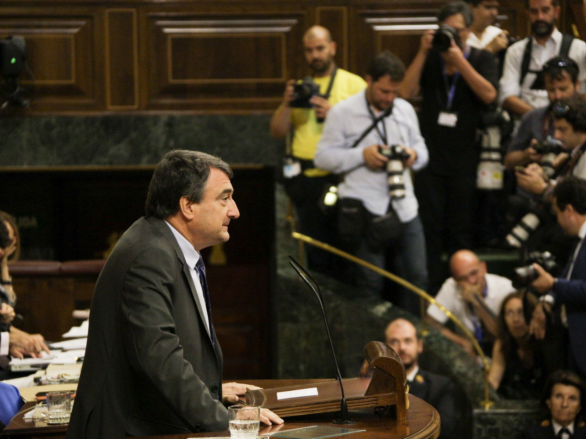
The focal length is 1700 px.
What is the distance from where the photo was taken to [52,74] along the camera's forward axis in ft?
42.5

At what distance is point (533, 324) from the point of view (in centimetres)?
919

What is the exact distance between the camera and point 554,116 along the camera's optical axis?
8.84 m

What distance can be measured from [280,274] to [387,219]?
1923 mm

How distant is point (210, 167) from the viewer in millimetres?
4675

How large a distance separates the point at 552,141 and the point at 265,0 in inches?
177

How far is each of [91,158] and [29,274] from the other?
9.62 feet

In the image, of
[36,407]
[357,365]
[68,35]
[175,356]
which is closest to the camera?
[175,356]

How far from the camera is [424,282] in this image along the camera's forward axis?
32.8 feet

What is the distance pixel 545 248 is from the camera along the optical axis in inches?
379

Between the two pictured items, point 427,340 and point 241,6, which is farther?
point 241,6

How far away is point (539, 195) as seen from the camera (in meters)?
9.23

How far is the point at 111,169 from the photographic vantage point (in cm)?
1390

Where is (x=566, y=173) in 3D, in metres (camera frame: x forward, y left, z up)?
(9.02, -1.46, 0.24)

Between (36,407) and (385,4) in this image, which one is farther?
(385,4)

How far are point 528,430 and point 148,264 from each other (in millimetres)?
5222

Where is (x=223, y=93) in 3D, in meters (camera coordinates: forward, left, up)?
(13.22, 0.54, 0.99)

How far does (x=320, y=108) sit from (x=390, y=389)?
613cm

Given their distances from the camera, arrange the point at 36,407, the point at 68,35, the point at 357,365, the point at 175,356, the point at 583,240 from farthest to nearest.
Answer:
the point at 68,35
the point at 357,365
the point at 583,240
the point at 36,407
the point at 175,356

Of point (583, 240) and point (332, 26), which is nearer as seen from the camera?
point (583, 240)

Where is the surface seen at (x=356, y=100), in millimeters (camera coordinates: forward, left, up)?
(9901, -369, 696)

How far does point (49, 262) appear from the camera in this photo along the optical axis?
10.4m

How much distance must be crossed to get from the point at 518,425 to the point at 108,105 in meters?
4.83
